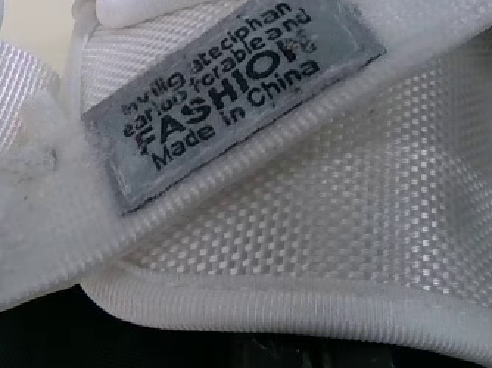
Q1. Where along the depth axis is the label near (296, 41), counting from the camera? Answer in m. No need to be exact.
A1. 0.07

